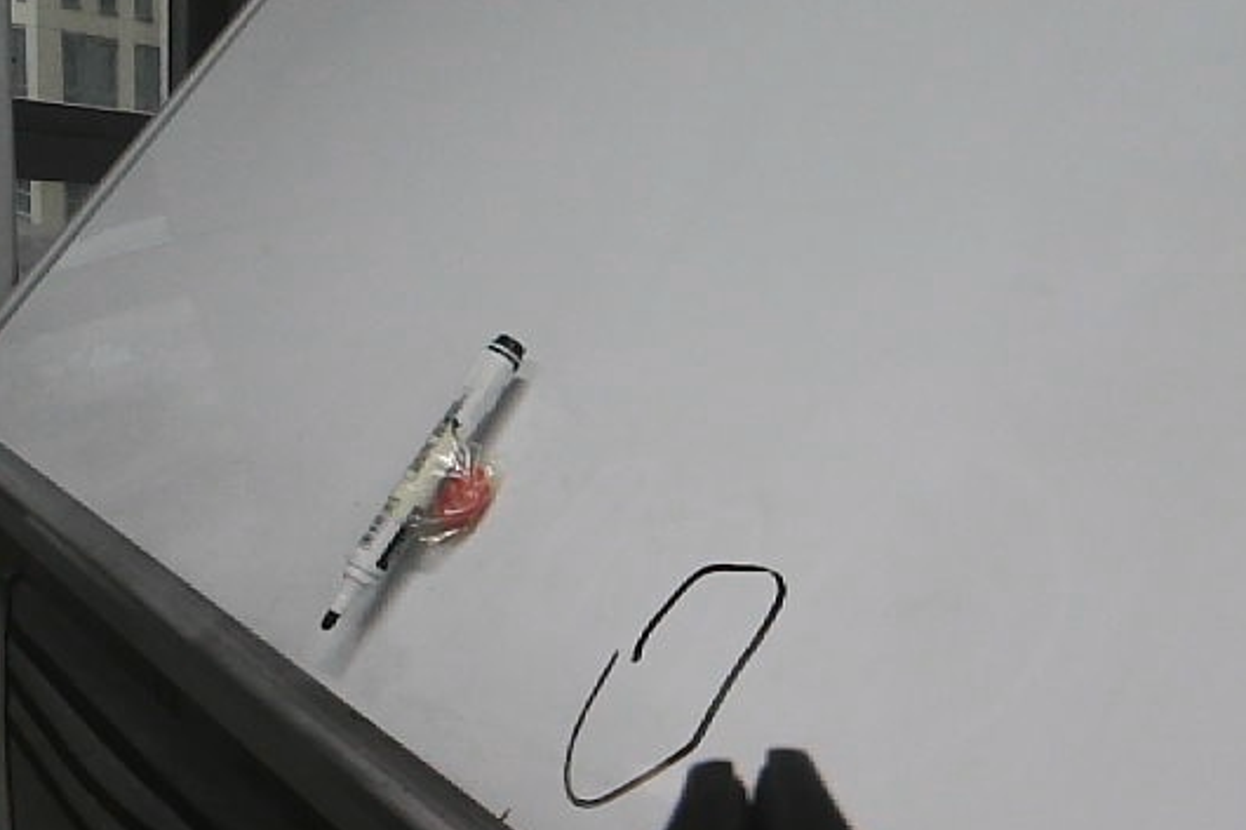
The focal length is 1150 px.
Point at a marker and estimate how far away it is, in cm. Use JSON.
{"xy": [501, 356], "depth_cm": 47.3}
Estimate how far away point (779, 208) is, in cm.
46.5
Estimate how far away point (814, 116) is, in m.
0.479
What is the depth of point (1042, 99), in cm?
42.5
